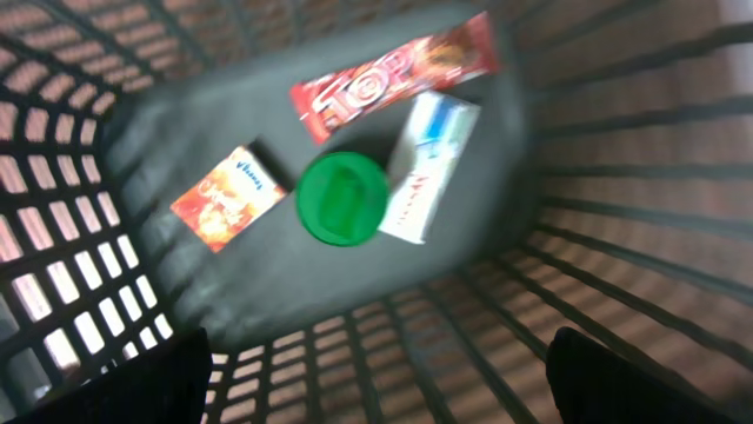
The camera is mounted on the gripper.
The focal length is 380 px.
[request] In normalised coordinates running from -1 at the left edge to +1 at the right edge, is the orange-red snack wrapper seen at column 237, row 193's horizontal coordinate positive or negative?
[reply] negative
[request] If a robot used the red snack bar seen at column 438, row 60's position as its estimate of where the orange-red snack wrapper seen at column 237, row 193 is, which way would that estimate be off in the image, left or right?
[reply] right
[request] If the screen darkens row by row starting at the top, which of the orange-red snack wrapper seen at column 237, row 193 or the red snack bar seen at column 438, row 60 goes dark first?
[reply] the red snack bar
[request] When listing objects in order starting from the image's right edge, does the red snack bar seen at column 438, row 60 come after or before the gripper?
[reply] before
